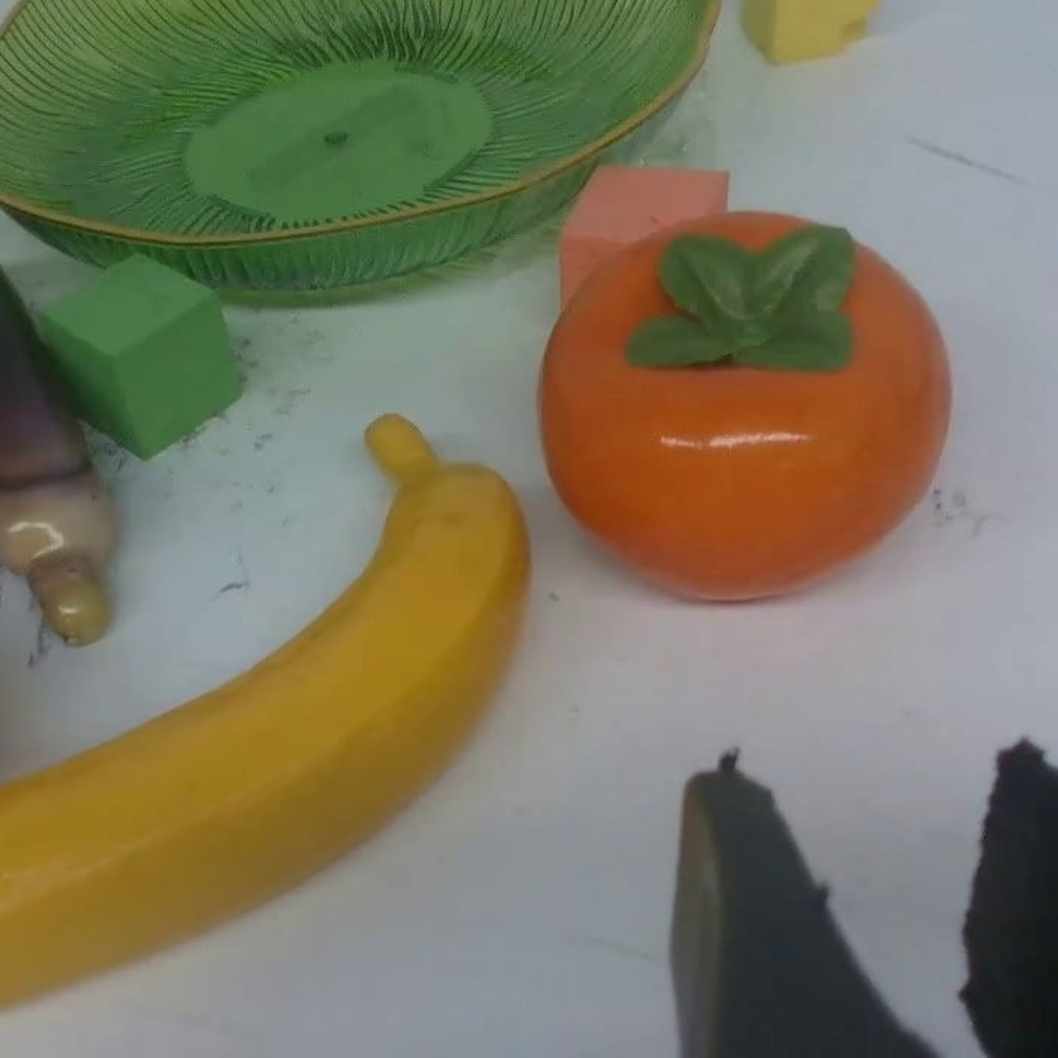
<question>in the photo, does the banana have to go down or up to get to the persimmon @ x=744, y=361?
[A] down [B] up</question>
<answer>B</answer>
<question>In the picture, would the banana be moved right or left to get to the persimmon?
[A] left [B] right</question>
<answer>B</answer>
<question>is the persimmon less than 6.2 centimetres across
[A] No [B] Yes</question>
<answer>A</answer>
